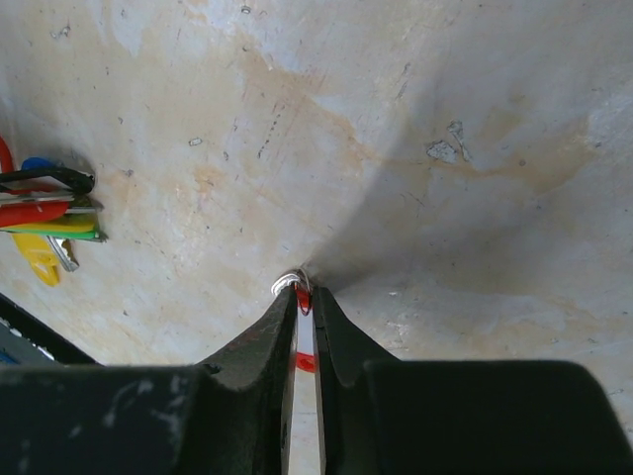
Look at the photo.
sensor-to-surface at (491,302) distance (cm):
13
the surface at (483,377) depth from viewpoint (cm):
3
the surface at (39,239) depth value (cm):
20
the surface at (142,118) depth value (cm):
14
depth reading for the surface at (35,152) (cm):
18
